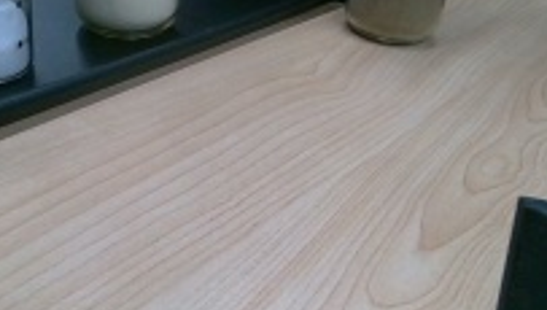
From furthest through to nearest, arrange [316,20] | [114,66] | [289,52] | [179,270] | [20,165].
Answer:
[316,20]
[289,52]
[114,66]
[20,165]
[179,270]

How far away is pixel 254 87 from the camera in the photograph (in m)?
0.363

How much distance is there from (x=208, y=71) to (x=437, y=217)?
16.6 cm

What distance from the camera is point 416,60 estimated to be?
0.434m

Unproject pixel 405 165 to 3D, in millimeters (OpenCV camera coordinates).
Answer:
(65, 6, 316)

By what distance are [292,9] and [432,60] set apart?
4.17 inches

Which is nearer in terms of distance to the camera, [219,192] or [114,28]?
[219,192]

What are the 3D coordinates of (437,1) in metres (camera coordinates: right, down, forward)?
(0.108, -0.104, 0.433)

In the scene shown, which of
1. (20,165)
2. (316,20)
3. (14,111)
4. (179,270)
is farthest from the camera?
(316,20)

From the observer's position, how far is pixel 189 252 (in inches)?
8.93

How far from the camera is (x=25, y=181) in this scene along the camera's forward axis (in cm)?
24.3

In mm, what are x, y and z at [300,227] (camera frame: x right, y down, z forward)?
(10, 31, 255)

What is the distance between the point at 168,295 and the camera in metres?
0.205

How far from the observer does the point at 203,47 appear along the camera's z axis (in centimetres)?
38.3

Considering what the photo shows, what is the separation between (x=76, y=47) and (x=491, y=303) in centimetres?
25.8

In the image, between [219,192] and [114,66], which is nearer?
[219,192]

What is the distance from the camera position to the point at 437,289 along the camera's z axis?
24.0cm

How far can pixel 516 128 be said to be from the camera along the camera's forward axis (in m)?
0.373

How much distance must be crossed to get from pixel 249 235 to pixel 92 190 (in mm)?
71

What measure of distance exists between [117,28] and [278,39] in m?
0.126

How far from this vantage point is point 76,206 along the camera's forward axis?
23.6 centimetres

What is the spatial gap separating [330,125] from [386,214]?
7.9 centimetres
